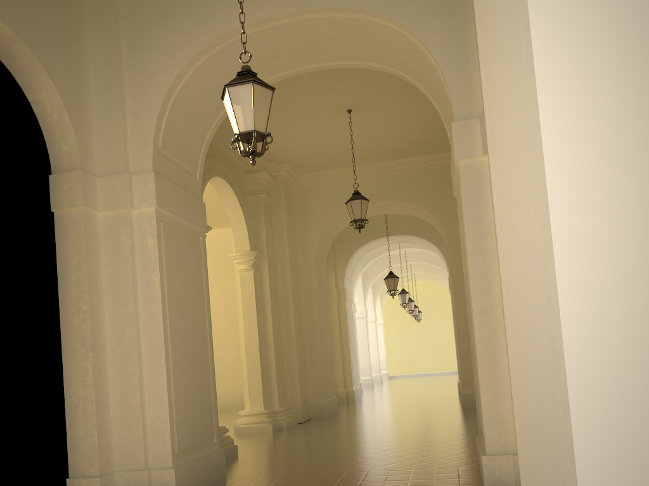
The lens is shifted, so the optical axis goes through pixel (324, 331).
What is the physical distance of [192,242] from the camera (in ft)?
25.3

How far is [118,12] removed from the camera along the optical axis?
691cm

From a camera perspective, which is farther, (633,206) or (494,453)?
(494,453)

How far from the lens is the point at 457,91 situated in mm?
6012

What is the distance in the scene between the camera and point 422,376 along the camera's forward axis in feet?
114

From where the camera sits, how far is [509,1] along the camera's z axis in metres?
1.84

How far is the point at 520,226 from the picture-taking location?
2.04 m

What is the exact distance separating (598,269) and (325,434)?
10.4 metres

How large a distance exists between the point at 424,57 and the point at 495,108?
4539 mm

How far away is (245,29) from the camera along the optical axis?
21.9 feet

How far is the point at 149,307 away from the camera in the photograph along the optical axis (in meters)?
6.72

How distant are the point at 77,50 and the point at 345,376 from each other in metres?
14.1

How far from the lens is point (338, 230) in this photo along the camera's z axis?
16122 millimetres

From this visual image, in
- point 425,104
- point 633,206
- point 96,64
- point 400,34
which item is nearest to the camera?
point 633,206

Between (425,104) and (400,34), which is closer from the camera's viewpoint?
(400,34)

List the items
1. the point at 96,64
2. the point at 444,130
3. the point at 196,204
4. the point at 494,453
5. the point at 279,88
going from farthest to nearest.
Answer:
1. the point at 444,130
2. the point at 279,88
3. the point at 196,204
4. the point at 96,64
5. the point at 494,453

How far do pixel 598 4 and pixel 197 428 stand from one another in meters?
6.66

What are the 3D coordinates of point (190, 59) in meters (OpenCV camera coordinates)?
(-1.62, -3.30, 6.71)

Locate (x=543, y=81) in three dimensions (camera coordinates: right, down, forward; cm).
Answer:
(60, -69, 152)

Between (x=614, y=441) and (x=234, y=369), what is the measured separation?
758 inches

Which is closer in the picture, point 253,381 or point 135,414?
point 135,414

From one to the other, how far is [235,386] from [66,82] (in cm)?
1464

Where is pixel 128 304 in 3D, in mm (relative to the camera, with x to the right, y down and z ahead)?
(-2357, -329, 6670)
